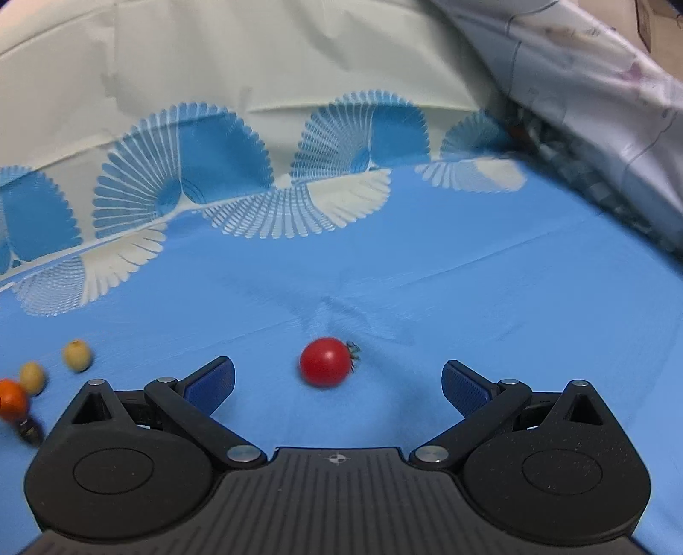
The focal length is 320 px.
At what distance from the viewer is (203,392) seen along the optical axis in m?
0.10

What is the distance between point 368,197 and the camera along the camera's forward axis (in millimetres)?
404

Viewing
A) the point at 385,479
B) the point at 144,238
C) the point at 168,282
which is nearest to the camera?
the point at 385,479

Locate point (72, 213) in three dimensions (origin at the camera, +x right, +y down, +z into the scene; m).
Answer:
(-0.368, -0.100, 0.318)

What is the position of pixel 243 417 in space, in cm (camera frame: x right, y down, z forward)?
(-5.8, 7.9, 17.5)

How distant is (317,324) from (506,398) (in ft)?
0.55

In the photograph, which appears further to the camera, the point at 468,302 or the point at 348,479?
the point at 468,302

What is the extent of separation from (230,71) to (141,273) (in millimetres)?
292

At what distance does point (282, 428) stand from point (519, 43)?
66.7cm

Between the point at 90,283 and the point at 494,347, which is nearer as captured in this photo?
the point at 494,347

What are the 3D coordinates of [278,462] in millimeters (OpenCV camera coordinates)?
(-12, 34, 55)

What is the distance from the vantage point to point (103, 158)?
316 mm

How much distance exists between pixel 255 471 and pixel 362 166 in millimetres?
503

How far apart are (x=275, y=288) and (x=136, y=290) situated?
0.483 feet

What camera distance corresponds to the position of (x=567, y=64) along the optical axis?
1.128 ft

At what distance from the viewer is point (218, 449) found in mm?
58

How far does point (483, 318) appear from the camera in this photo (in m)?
0.23

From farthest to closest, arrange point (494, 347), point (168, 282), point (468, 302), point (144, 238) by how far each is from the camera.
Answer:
point (144, 238)
point (168, 282)
point (468, 302)
point (494, 347)

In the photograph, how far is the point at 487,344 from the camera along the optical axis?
20.9 centimetres

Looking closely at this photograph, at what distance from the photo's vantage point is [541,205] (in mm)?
402

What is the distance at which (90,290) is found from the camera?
27.3cm

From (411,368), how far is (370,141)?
404 millimetres

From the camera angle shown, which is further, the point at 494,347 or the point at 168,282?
the point at 168,282
